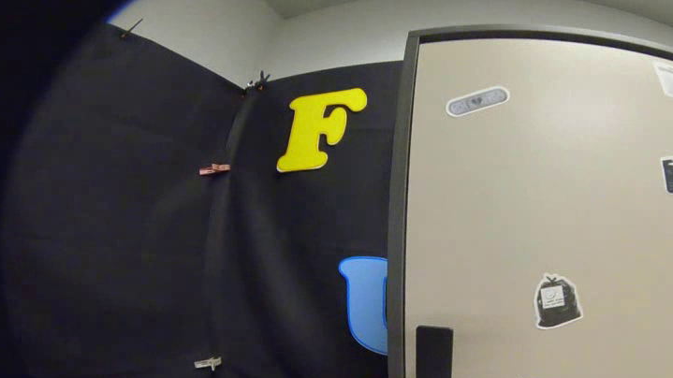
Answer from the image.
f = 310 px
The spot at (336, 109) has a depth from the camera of 85.1 centimeters.
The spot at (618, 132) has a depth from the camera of 15.6 centimeters.
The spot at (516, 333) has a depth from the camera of 15.6 centimeters.
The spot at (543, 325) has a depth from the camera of 14.9 centimeters.
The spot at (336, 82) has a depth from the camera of 89.2 centimeters.
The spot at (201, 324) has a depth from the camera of 85.3 centimeters.
